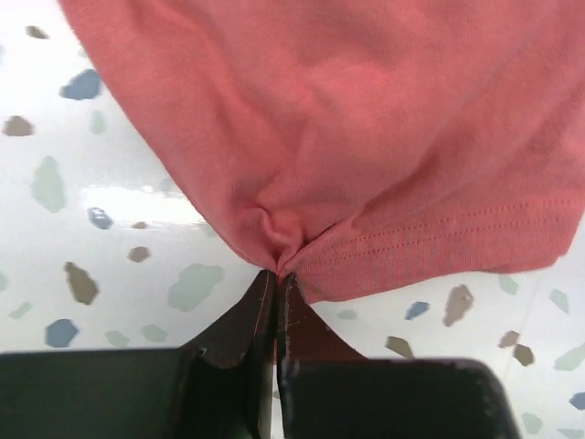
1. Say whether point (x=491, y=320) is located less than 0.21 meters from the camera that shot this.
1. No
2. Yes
2.
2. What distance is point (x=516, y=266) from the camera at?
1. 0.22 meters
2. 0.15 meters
2.
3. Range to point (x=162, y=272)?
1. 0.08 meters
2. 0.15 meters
2.
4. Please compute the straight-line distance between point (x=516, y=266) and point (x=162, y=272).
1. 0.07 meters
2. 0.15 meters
2.
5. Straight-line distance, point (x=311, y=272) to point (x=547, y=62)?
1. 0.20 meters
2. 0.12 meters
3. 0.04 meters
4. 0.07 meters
2.
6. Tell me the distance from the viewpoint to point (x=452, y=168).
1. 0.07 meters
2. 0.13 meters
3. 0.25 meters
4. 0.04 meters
2.
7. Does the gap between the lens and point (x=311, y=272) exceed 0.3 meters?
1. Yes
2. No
2.
